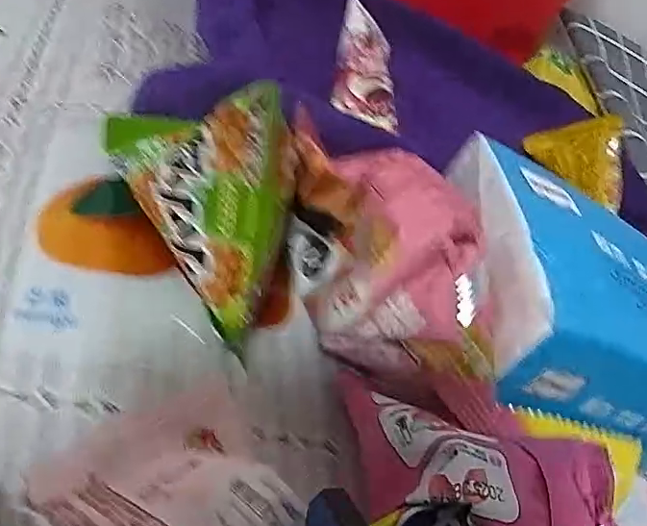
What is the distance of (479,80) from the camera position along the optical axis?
0.417 meters

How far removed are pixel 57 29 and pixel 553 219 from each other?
21.7 centimetres

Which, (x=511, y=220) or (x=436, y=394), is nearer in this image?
(x=436, y=394)

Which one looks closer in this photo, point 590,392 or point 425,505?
point 425,505

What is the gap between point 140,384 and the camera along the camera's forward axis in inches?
5.59

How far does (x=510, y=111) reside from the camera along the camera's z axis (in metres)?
0.425

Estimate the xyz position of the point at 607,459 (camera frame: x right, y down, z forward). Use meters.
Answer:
(0.078, 0.046, 0.138)

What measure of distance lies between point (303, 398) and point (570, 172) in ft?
0.906

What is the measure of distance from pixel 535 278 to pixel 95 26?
21.5 centimetres

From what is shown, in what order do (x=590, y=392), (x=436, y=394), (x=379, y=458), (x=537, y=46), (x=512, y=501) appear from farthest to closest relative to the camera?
(x=537, y=46)
(x=590, y=392)
(x=436, y=394)
(x=379, y=458)
(x=512, y=501)

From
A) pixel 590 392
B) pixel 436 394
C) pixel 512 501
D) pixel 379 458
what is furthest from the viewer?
pixel 590 392

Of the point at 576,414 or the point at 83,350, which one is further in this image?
the point at 576,414

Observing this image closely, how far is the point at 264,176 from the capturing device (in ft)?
0.478

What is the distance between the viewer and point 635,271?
20.6 centimetres

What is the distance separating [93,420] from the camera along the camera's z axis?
129 millimetres

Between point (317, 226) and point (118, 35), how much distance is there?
148 mm

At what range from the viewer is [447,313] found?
15.5cm

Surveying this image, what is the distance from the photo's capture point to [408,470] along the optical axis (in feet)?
0.412

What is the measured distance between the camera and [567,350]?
0.166 m

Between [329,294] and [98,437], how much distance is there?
0.257 ft

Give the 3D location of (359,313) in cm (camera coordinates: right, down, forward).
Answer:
(1.0, 1.3, 16.1)

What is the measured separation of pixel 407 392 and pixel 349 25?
212mm

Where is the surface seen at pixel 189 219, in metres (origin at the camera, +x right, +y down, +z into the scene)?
(-0.036, -0.012, 0.156)
